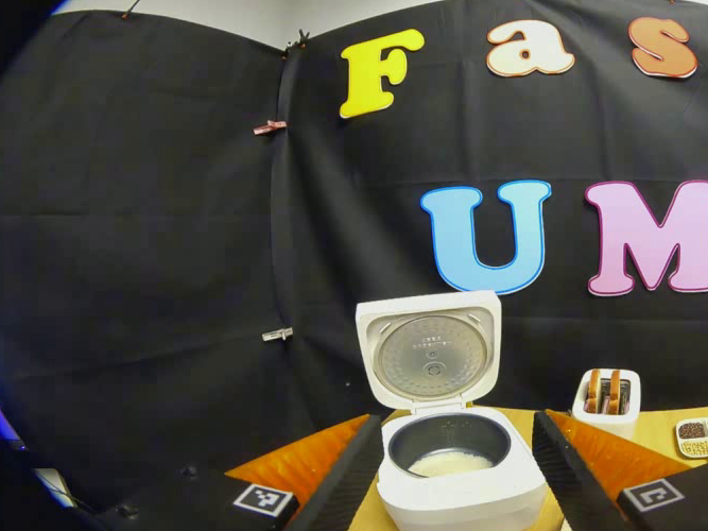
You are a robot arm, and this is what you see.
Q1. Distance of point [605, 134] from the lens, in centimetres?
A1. It's about 58.4 cm away.

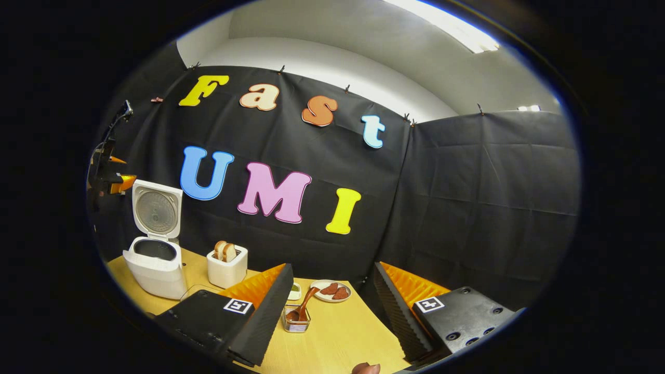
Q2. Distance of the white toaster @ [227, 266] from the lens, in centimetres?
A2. It's about 46.6 cm away.

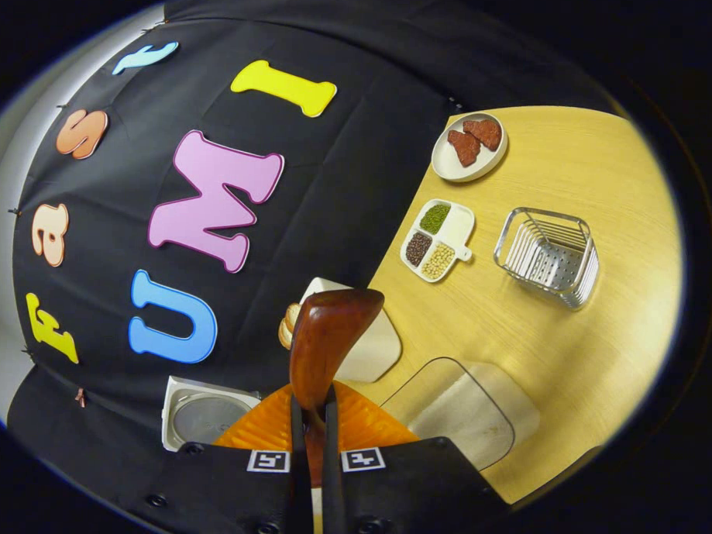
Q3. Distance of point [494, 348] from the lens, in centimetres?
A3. It's about 29.4 cm away.

